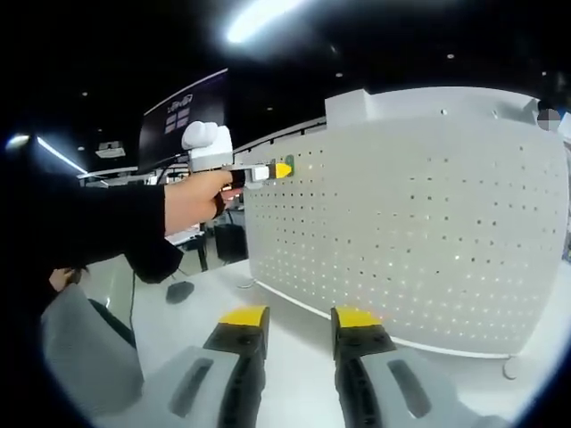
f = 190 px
What's the distance between the table seen at (294, 334) and the pegboard seen at (410, 223)? (in cm) Digits only.

28

Depth-wise, which is further back, point (377, 341) or the pegboard seen at (410, 223)?

pegboard seen at (410, 223)

Give me the range from the camera to the table seen at (294, 334). (in cm) Digits only.

31

Is point (198, 80) at a shallower depth than point (350, 321)?

No

Depth estimate for point (281, 152), please. (in cm) Digits only.

38

Calculate the distance from point (281, 152) to point (350, 321). (in cm) Digits only.

36

Point (359, 348) to point (351, 121), how far? (in cm) Digits only.

297

